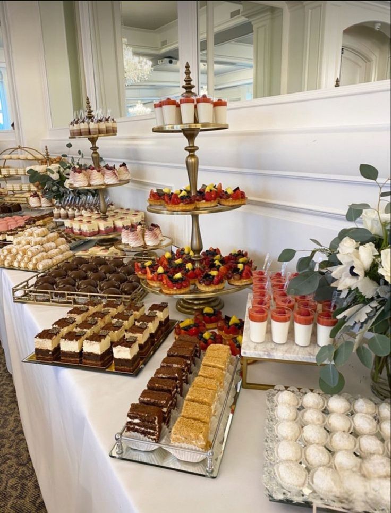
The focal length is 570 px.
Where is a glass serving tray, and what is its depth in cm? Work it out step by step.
Pixel: (111, 366)
Opposite edges: (22, 360), (171, 330)
Size in pixels = √((171 − 22)² + (360 − 330)²) = 152 px
Physical size ≈ 37.5 cm
Distance from the camera = focal length × physical size ÷ size in pixels = 570 × 37.5 ÷ 152 = 140.6 cm
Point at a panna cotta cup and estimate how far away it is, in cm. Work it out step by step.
Pixel: (303, 326)
Opposite edges: (302, 346), (304, 308)
Size in pixels = √((304 − 302)² + (346 − 308)²) = 38 px
Physical size ≈ 8.1 cm
Distance from the camera = focal length × physical size ÷ size in pixels = 570 × 8.1 ÷ 38 = 121.5 cm
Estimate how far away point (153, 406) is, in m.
1.128
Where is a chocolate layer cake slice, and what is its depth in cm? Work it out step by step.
Pixel: (145, 421)
Opposite edges: (129, 409), (160, 432)
Size in pixels = √((160 − 129)² + (432 − 409)²) = 39 px
Physical size ≈ 7.5 cm
Distance from the camera = focal length × physical size ÷ size in pixels = 570 × 7.5 ÷ 39 = 109.6 cm
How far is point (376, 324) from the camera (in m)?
1.051
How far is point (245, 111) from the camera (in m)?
1.758
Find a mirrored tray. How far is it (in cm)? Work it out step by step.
Pixel: (181, 465)
Opposite edges: (111, 456), (234, 412)
Size in pixels = √((234 − 111)² + (456 − 412)²) = 131 px
Physical size ≈ 25.0 cm
Distance from the camera = focal length × physical size ÷ size in pixels = 570 × 25.0 ÷ 131 = 108.8 cm
